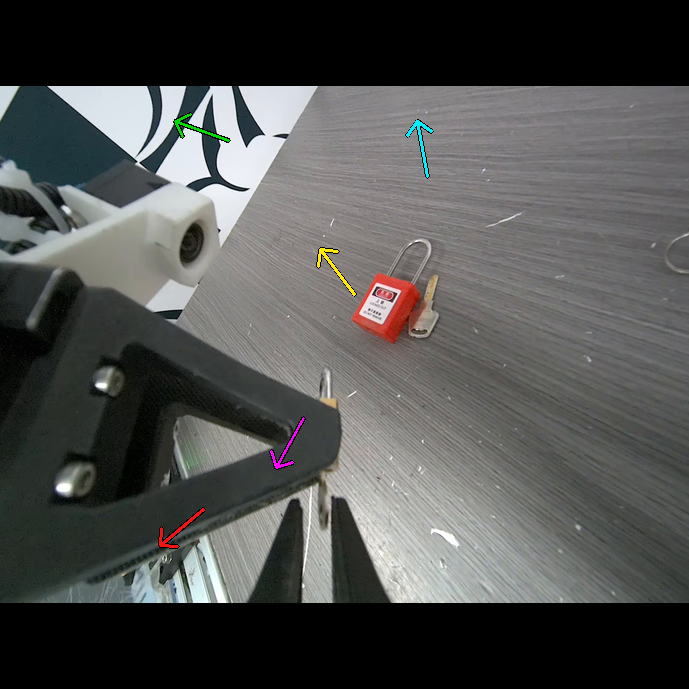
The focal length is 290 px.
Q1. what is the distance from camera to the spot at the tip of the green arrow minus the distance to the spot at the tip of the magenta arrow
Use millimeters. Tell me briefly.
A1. Close to 380 mm.

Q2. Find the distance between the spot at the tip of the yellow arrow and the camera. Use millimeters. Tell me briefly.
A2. Approximately 350 mm.

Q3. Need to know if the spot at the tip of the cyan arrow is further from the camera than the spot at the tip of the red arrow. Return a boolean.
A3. True

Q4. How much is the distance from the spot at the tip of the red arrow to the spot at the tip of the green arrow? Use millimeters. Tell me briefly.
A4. Around 601 mm, point to point.

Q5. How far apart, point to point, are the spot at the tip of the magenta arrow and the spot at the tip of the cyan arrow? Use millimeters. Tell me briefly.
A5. Roughly 380 mm in a straight line.

